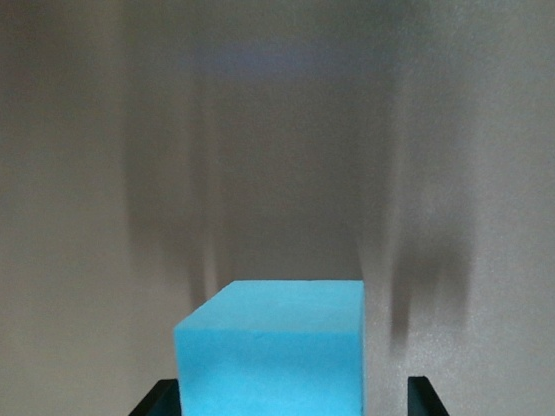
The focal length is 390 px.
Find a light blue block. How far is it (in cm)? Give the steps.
Location: (270, 352)
Endpoints: (180, 380), (362, 380)
Apparent size = 362 - 180 = 182 px
Physical size ~ 5.9 cm
Depth = focal length * physical size / apparent size = 390 * 5.9 / 182 = 12.6 cm
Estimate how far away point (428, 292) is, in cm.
17.0
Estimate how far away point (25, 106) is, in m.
0.180
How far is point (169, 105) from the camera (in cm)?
17.1
